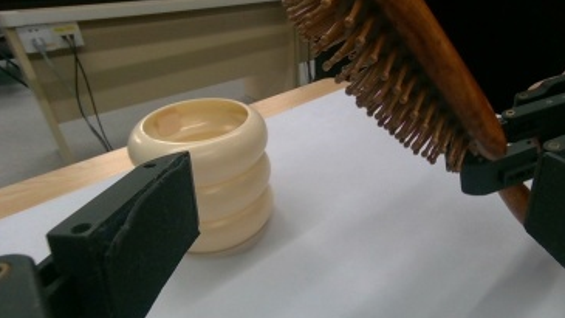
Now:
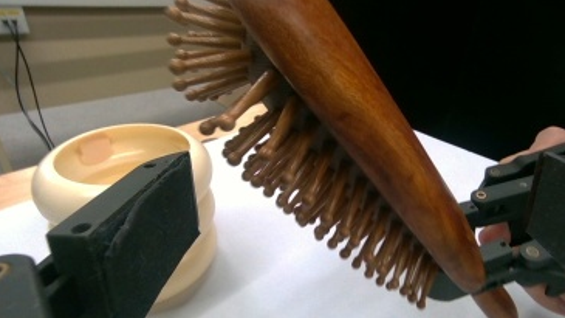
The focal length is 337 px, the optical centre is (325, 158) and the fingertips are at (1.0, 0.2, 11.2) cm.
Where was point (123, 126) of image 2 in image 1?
[190, 101]
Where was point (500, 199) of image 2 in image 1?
[528, 114]
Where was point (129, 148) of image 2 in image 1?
[195, 120]
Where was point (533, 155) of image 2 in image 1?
[559, 78]
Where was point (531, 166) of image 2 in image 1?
[556, 87]
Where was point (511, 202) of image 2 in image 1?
[538, 117]
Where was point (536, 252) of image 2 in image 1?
[557, 145]
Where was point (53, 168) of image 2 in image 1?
[143, 133]
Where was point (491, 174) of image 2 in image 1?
[520, 98]
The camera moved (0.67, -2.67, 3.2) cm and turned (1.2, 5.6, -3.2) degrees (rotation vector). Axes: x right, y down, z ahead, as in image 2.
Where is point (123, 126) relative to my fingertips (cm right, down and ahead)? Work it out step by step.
In image 1: (190, 101)
Lens distortion: small
With the camera's turn undone = (190, 101) rotated by (-1.2, -5.6, 3.2) degrees = (154, 97)
Shift in x = 154 - 123 = 31 px
Pixels from centre = 154 - 325 = -171 px
Depth = (focal length * move right - pixels from centre * move ahead) / shift = (337 * 0.67 - (-171) * 3.2) / 31 = (225.79 - (-547.2)) / 31 = 772.99 / 31 = 24.9 cm
Right of the camera ≈ -15.1 cm
Down from the camera ≈ -2.4 cm
Offset = (right, down, depth) - fingertips = (-15.1, -2.4, 24.9) - (1.0, 0.2, 11.2) = (-16.1, -2.6, 13.7) cm
Between the fingers? no
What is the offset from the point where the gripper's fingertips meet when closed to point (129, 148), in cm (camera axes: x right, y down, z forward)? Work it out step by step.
In image 1: (195, 120)
Lens distortion: small
With the camera's turn undone = (195, 120) rotated by (-1.2, -5.6, 3.2) degrees = (158, 117)
Shift in y = 117 - 148 = -31 px
Pixels from centre = 117 - 158 = -41 px
Depth = (focal length * move down - pixels from centre * move ahead) / shift = (337 * (-2.67) - (-41) * 3.2) / (-31) = (-899.79 - (-131.2)) / (-31) = -768.59 / (-31) = 24.8 cm
Right of the camera = (x - centre x) * depth / focal length = (129 - 325) * 24.8 / 337 = -14.4 cm
Down from the camera = (y - centre y) * depth / focal length = (148 - 158) * 24.8 / 337 = -0.7 cm
Offset = (right, down, depth) - fingertips = (-14.4, -0.7, 24.8) - (1.0, 0.2, 11.2) = (-15.4, -0.9, 13.6) cm
Between the fingers? no
